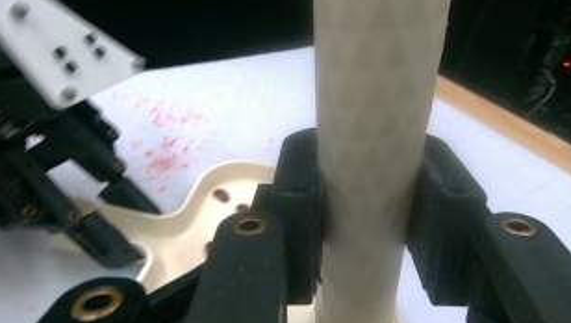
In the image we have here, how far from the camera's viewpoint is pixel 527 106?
1.613 m

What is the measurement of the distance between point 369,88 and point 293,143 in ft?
0.104

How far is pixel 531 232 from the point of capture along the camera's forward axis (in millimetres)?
66

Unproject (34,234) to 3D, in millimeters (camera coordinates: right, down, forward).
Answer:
(-161, 47, 279)

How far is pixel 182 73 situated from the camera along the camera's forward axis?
486mm

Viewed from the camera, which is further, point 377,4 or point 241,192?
point 241,192

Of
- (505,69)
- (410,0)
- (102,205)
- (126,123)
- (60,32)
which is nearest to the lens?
(410,0)

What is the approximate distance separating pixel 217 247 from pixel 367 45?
0.137ft

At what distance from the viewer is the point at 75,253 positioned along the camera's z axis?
268 millimetres

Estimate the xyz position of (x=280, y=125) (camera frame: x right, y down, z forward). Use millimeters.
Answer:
(-3, -36, 404)

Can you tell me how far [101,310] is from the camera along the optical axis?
0.059 m

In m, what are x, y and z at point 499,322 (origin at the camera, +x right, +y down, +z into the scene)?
(0.037, 0.028, 0.067)

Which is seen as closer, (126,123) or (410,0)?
(410,0)

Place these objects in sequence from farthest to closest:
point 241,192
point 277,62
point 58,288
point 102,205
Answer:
point 277,62 > point 241,192 > point 102,205 > point 58,288

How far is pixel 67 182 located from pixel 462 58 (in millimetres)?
1345

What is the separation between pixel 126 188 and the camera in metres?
0.263

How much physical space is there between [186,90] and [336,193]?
1.289ft

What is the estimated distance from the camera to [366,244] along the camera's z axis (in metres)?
0.093

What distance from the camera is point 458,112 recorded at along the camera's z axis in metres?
0.446

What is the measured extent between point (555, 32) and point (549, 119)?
15.30 inches

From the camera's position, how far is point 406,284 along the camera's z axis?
0.829ft

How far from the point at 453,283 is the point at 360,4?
2.22 inches

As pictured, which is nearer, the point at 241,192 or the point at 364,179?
the point at 364,179
